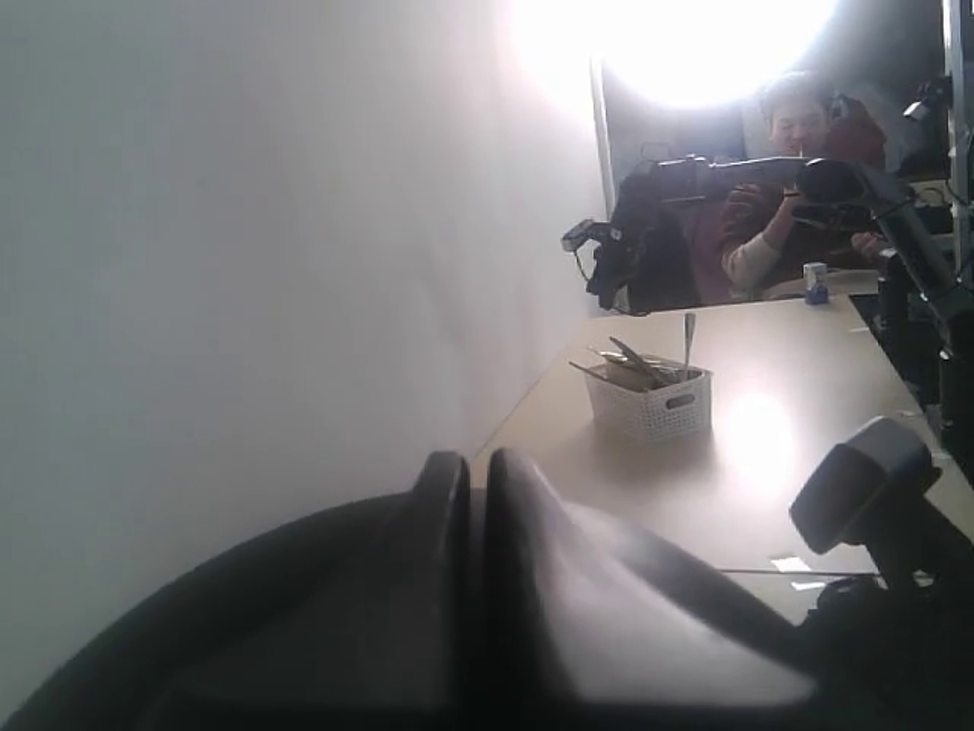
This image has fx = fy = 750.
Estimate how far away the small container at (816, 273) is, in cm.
157.3
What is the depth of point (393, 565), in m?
0.080
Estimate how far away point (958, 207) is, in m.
0.980
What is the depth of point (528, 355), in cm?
135.4
